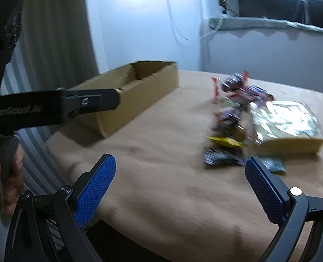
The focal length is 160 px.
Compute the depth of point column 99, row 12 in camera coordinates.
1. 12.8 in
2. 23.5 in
1. 12.8 in
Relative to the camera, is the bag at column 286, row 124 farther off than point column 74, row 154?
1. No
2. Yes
1. No
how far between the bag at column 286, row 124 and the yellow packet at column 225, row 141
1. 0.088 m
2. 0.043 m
1. 0.088 m
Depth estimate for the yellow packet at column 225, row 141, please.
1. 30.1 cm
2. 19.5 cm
2. 19.5 cm
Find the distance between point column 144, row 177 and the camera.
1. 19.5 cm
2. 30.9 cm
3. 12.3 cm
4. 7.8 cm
1. 19.5 cm
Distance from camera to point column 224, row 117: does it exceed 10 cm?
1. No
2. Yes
2. Yes
